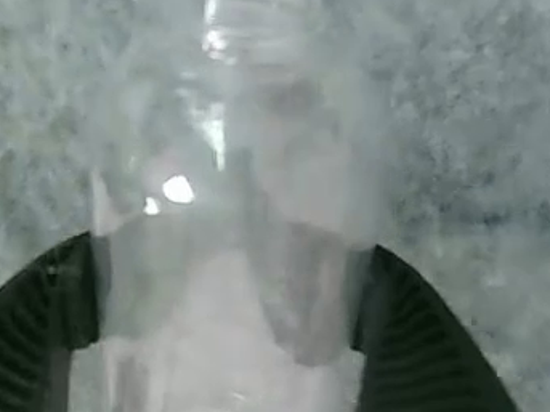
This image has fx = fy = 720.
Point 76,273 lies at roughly 12.1 cm from the camera.
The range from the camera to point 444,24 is 13.4 cm.
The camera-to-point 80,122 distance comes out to 15.2 cm.
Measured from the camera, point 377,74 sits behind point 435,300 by 2.3 cm.
